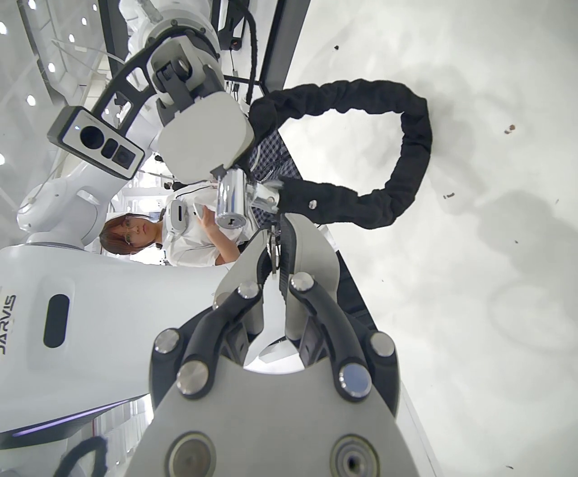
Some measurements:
Q1. need distance the lock at (231, 199) to the keyhole at (231, 221)
In cm, please. Answer in JSON.
A1. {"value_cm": 1.3}

Q2. need distance point (428, 250) to point (471, 23)
In cm, please. Answer in JSON.
A2. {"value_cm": 24.5}

Q3. need distance point (102, 369) to point (359, 233)
In cm, please. Answer in JSON.
A3. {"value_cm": 43.6}

Q4. need distance point (511, 224) to point (86, 131)
In cm, please. Answer in JSON.
A4. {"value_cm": 37.8}

